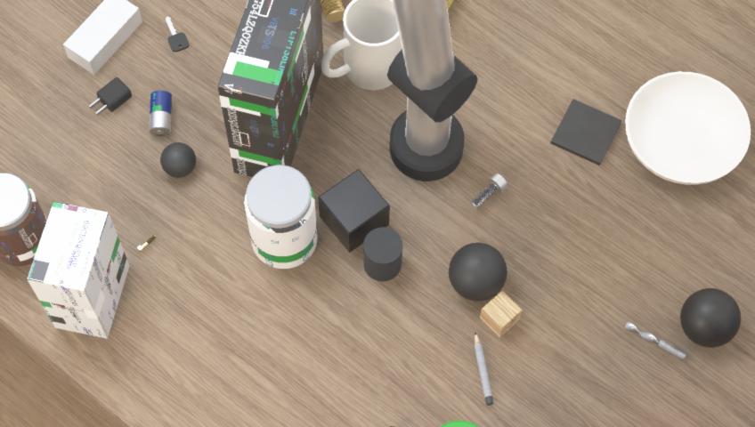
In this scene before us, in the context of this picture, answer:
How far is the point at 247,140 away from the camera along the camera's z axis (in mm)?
1654

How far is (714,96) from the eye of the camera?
1.77m

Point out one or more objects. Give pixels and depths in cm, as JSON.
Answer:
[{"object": "box", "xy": [79, 269], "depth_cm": 152.9}, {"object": "block", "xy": [353, 210], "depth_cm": 166.3}]

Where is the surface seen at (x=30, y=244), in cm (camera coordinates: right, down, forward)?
(-39.2, 3.5, 165.1)

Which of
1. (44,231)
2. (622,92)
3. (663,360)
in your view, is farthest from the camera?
(622,92)

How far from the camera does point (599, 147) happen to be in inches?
69.13

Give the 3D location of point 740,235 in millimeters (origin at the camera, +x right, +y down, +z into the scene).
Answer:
(426, 26, 1719)

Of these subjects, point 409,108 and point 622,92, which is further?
point 622,92

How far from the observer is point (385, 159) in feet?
5.76

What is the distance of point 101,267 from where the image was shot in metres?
1.57

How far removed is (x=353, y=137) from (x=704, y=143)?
42.3cm

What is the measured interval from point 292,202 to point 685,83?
520 millimetres

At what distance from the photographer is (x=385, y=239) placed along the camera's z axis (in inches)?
65.05

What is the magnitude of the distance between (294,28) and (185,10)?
0.999 ft

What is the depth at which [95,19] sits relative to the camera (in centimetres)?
179.2

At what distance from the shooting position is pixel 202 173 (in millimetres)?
1745

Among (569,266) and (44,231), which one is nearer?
(44,231)
